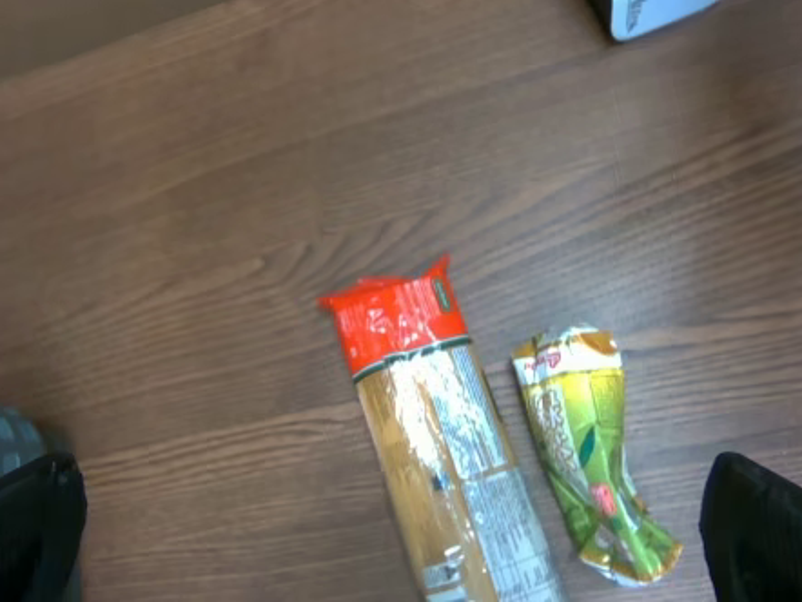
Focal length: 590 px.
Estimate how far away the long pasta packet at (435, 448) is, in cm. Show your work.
Real size ≈ 7.7 cm
Opposite edges: (383, 467), (501, 426)
Apparent size = √((501 − 383)² + (467 − 426)²) = 125 px
Depth = focal length × real size / apparent size = 590 × 7.7 / 125 = 36.3 cm
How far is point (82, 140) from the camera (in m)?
0.533
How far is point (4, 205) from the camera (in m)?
0.532
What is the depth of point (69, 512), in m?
0.093
